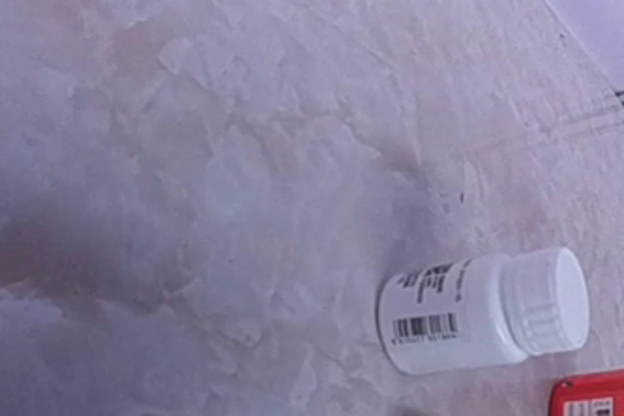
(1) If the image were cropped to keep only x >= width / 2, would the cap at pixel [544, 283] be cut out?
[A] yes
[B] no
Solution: B
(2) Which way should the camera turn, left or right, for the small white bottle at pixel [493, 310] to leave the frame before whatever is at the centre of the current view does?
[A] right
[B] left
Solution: B
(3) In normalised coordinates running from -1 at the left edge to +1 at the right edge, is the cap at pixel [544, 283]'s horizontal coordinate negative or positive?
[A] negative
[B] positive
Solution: B
